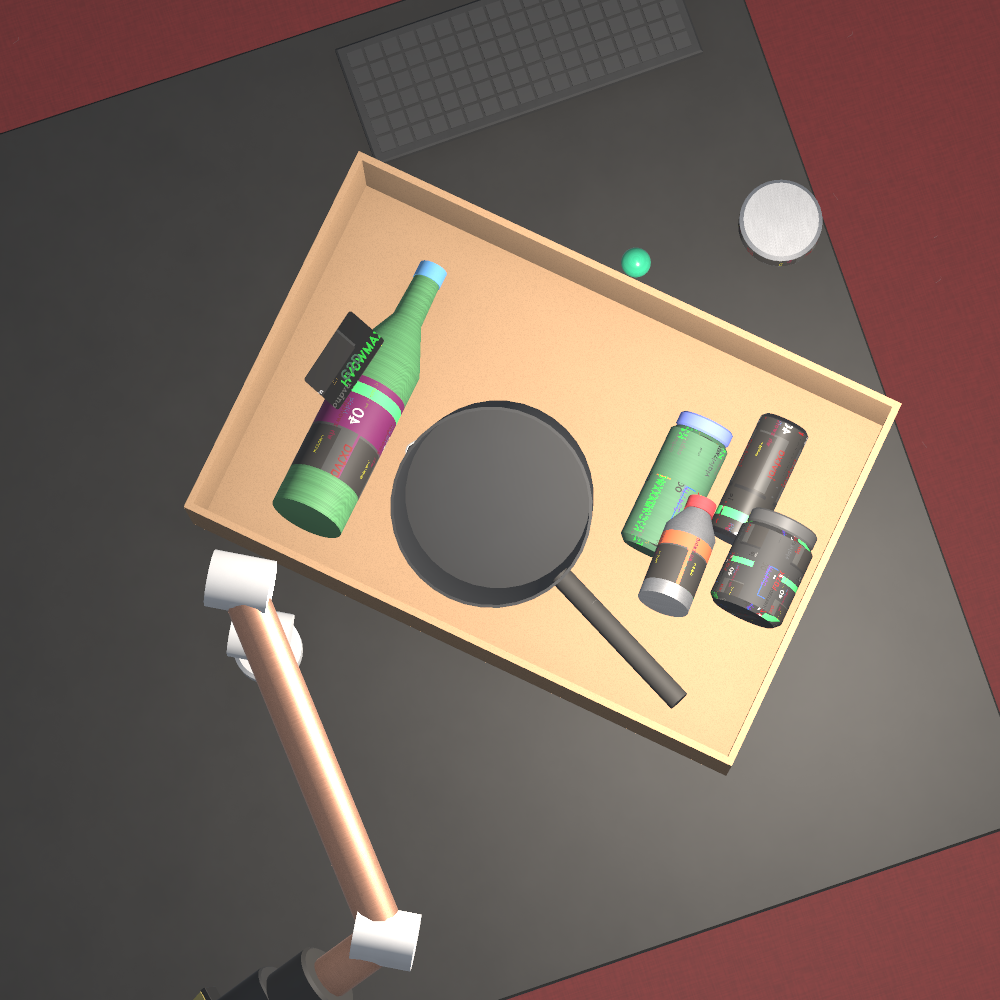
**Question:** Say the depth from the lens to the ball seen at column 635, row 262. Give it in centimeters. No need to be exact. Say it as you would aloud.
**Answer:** four hundred thirty-five centimetres

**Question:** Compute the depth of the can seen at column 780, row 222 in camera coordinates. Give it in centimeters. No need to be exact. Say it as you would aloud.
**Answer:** four hundred thirty-six centimetres

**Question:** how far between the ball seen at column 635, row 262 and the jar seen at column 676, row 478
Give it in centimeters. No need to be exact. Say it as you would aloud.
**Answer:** twenty-three centimetres

